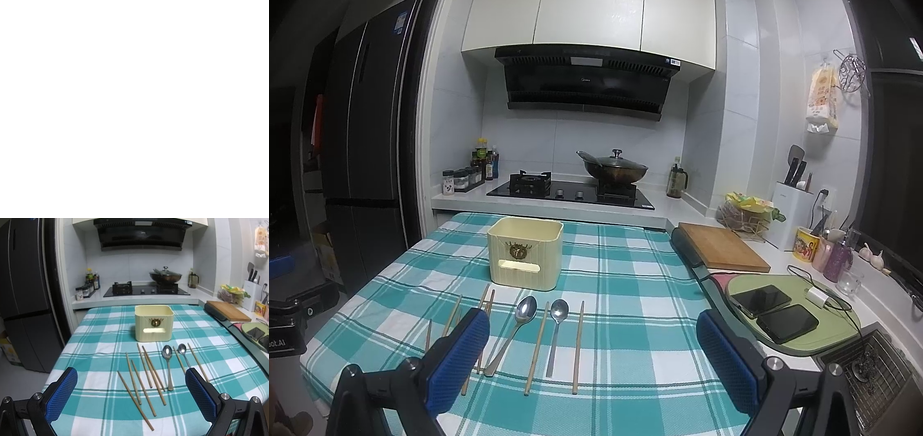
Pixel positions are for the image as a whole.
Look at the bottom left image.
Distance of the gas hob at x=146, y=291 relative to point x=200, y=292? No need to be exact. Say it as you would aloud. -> Five hundred sixty-three millimetres.
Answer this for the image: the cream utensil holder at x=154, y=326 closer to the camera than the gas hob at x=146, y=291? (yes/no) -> Yes.
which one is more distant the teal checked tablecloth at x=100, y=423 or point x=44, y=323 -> Point x=44, y=323.
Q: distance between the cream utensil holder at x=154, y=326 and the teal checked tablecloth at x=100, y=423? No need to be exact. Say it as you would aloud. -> Three hundred ninety-five millimetres.
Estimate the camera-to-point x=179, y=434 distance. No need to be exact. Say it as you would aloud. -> Two hundred five millimetres.
